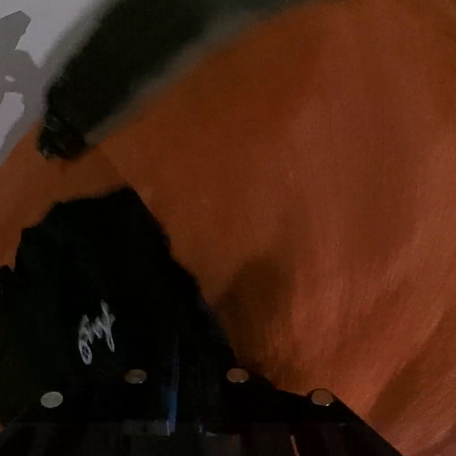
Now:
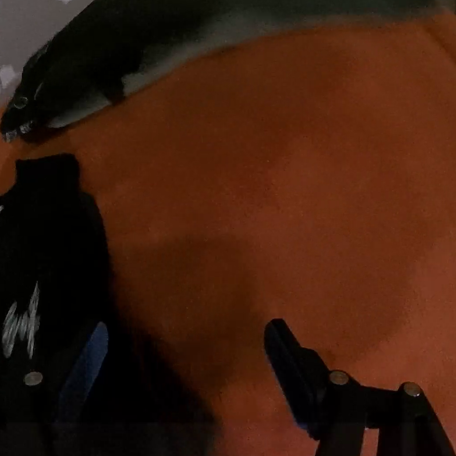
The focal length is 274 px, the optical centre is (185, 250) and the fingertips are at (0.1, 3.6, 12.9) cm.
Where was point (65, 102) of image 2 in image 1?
[95, 117]
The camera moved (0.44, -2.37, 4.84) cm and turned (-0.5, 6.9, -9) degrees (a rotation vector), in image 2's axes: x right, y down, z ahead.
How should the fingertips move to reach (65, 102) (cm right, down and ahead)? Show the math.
In image 1: (95, 117)
Lens distortion: too large to triangulate
Depth ≈ 24.9 cm
Right of the camera ≈ -13.2 cm
Down from the camera ≈ -16.4 cm
Offset = (right, down, depth) - fingertips = (-13.2, -16.4, 24.9) - (0.1, 3.6, 12.9) = (-13.3, -20.0, 12.0) cm
Between the fingers? no
